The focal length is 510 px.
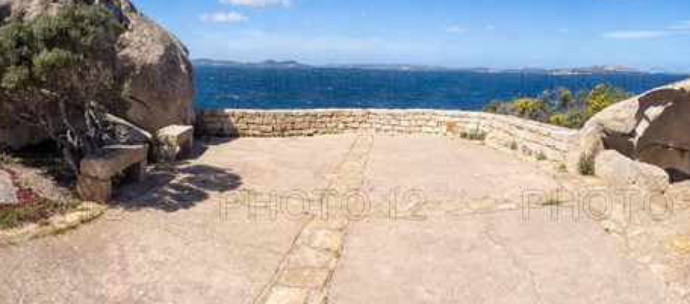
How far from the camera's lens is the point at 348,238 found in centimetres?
724

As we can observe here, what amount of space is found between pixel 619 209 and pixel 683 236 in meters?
1.32

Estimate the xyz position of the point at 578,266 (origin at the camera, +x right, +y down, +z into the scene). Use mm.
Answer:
(2841, 1397, 6085)

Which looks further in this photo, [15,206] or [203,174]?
[203,174]

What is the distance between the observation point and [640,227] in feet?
22.9

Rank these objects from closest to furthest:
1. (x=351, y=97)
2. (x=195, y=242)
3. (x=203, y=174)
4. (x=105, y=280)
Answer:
(x=105, y=280) → (x=195, y=242) → (x=203, y=174) → (x=351, y=97)

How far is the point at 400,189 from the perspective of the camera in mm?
9413

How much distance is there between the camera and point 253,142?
13.7 metres

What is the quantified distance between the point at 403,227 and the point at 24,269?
186 inches

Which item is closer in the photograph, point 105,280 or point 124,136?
point 105,280

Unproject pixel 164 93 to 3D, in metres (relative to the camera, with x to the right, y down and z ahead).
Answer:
(-4.23, -1.39, 12.12)

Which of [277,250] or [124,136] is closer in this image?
[277,250]

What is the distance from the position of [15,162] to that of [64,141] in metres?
0.84

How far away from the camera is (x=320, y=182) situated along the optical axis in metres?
10.0

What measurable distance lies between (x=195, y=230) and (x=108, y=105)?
10.0 ft

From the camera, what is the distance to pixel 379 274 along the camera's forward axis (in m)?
6.17

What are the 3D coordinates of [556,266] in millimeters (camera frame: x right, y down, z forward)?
(2575, 1402, 6121)

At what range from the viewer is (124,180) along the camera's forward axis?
8915mm

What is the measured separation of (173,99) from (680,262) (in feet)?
35.1

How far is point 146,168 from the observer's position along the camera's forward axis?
950cm

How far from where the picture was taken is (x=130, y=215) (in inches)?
292

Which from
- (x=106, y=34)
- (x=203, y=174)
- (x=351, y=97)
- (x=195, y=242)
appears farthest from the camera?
(x=351, y=97)

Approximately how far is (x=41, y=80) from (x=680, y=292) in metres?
8.64
